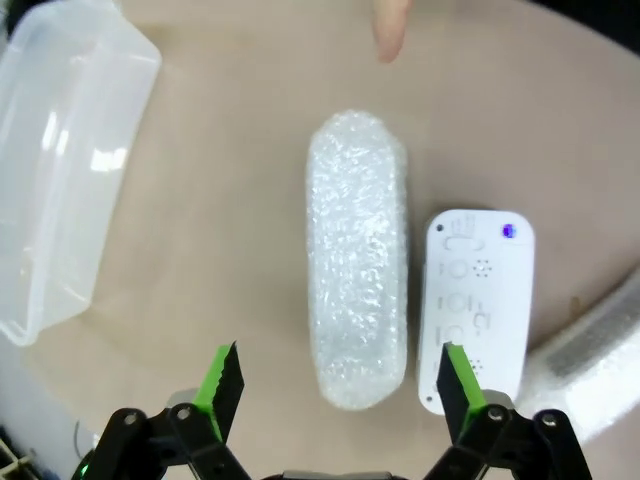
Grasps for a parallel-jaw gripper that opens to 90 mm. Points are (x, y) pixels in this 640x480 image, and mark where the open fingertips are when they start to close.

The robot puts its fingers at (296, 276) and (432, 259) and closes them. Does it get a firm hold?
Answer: Yes

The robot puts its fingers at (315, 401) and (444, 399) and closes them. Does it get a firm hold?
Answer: No

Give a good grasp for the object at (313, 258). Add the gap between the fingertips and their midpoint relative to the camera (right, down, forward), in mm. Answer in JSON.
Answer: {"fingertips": [[304, 264], [425, 260]], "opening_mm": 76, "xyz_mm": [26, 8, 222]}

